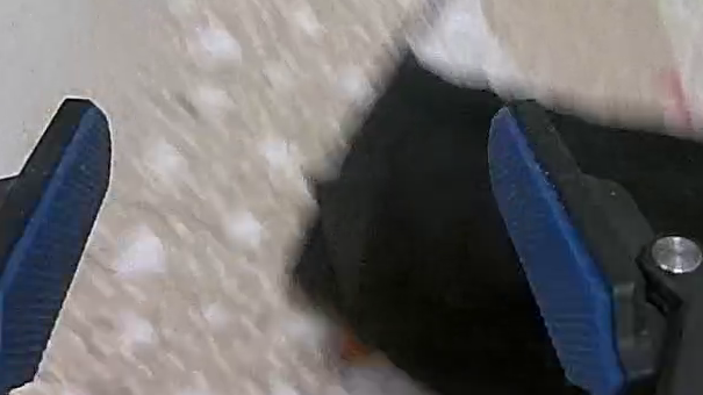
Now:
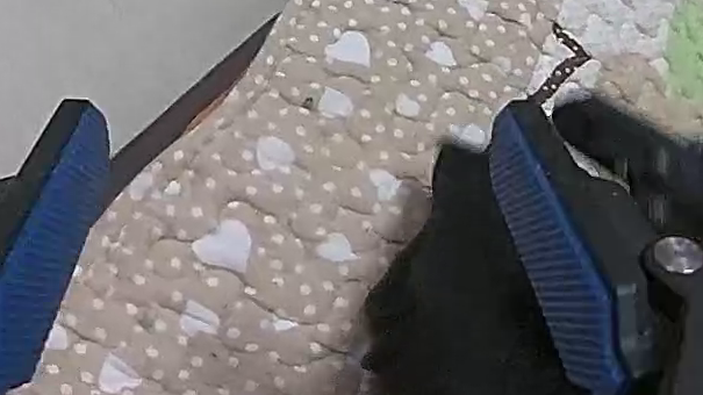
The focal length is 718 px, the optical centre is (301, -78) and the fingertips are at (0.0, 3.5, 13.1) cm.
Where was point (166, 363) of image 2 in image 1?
[115, 378]
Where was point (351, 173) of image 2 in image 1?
[238, 152]
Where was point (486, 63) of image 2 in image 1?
[351, 11]
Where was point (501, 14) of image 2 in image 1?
out of view
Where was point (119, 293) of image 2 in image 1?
[65, 326]
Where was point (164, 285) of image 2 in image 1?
[96, 308]
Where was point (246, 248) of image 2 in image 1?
[159, 251]
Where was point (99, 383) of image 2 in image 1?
out of view
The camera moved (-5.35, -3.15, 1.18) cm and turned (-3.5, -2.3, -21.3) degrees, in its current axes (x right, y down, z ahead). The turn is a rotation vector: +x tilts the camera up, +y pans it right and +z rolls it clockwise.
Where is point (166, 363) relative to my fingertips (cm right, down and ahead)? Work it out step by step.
In image 1: (115, 378)
Lens distortion: too large to triangulate
Depth ≈ 17.8 cm
Right of the camera ≈ -3.9 cm
Down from the camera ≈ 12.9 cm
Offset = (right, down, depth) − fingertips = (-3.9, 12.9, 17.8) − (0.0, 3.5, 13.1) = (-3.9, 9.4, 4.7) cm
Between the fingers? no
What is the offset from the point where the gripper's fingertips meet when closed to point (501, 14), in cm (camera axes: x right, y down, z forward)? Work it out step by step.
In image 1: out of view, so can't triangulate
Depth ≈ 29.5 cm
Right of the camera ≈ 8.5 cm
Down from the camera ≈ 3.9 cm
Offset = (right, down, depth) − fingertips = (8.5, 3.9, 29.5) − (0.0, 3.5, 13.1) = (8.5, 0.4, 16.4) cm
Between the fingers? no
